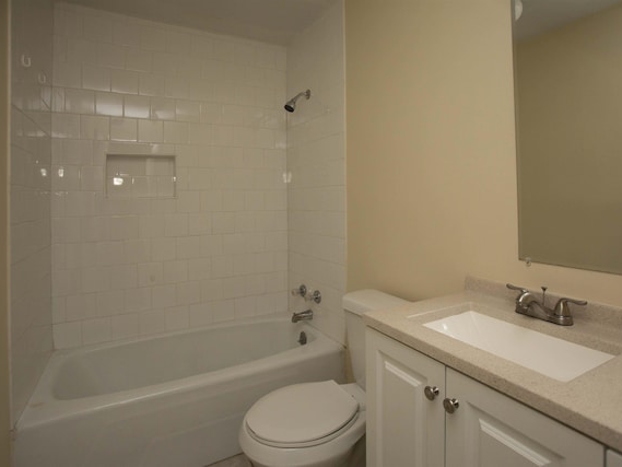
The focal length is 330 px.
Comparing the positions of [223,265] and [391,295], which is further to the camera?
[223,265]

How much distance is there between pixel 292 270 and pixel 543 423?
2070mm

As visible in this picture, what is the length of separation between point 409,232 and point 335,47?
4.13 feet

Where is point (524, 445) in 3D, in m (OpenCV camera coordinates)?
(0.40, 0.40, 0.60)

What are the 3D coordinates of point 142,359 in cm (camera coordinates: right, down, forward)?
(-108, 81, 213)

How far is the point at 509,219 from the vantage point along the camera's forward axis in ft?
3.62

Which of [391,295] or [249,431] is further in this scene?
[391,295]

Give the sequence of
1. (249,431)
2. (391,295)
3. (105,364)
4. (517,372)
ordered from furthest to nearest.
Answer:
1. (105,364)
2. (391,295)
3. (249,431)
4. (517,372)

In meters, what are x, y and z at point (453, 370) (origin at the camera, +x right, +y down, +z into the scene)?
(0.33, 0.31, 0.74)

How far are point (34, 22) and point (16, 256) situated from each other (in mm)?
1145

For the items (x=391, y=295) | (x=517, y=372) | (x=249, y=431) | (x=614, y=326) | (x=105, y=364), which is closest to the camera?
(x=517, y=372)

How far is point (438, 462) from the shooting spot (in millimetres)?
776

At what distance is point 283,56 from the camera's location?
8.34 ft

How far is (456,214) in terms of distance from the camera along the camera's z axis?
4.23ft

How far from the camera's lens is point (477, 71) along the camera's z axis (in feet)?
3.92

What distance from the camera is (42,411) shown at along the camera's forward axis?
1.38m

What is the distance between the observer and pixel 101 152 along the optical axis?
2063mm

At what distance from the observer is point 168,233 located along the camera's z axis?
2254 millimetres

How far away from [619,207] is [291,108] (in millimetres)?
1795

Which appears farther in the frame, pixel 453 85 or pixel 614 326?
pixel 453 85

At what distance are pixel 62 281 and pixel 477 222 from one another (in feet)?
7.49

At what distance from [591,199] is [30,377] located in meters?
2.31

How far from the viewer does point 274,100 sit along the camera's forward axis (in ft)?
8.28
